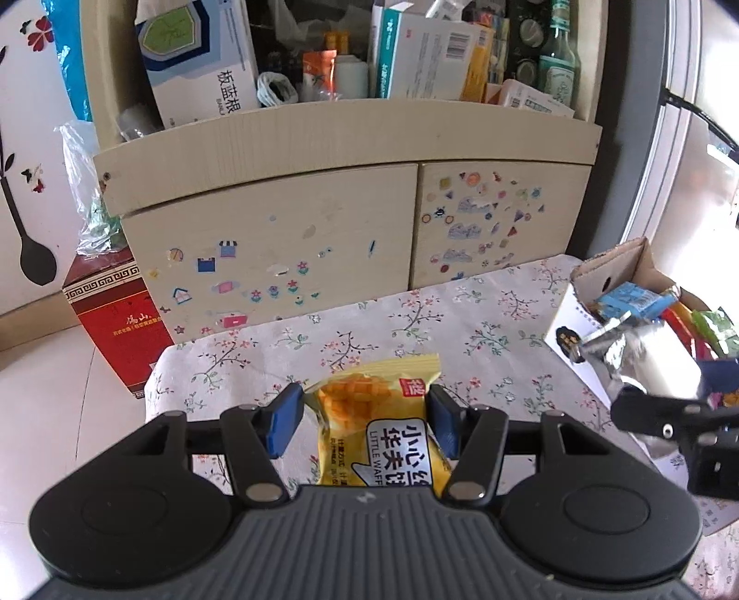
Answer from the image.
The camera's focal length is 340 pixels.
> Between the pale wooden cabinet located at (351, 222) and the yellow Little Waffle packet located at (384, 434), how far is it? No need to be exact.
9 inches
> What's the distance to the foil packet located at (647, 356) from the camera position? No need to be exact.
5 inches
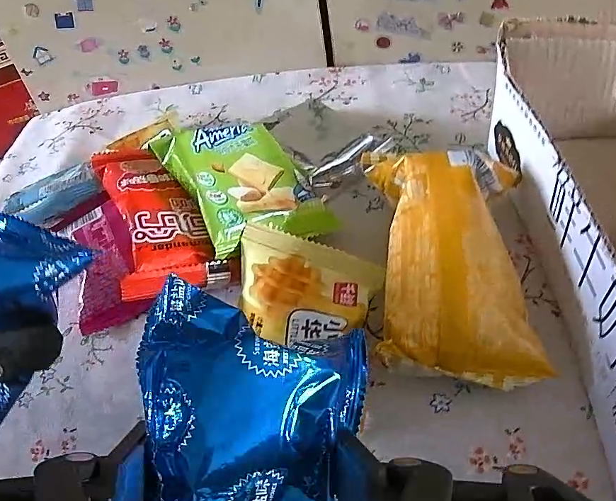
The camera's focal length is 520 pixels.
> Between the cardboard box located at (613, 71) and the silver wrapper located at (344, 156), how far is it? No need to be exact.
7 inches
> What's the distance to the floral cloth located at (471, 418) from the camera position? No need to be exact.
8 inches
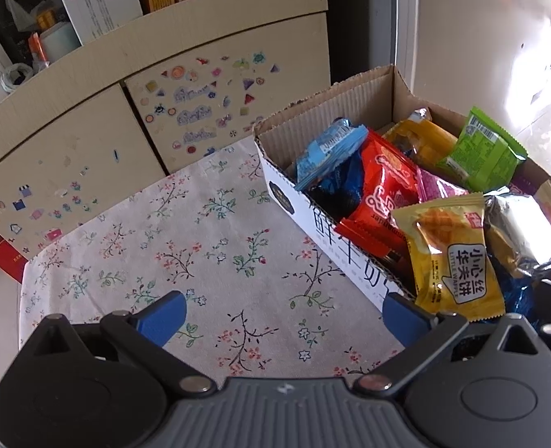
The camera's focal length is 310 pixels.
> Between the yellow waffle packet located at (453, 259) and the green packet located at (485, 152), how far is it? No need to be exact.
5 inches
> What's the distance to the floral tablecloth located at (207, 226) from the camera position? No need to be exact.
13 inches
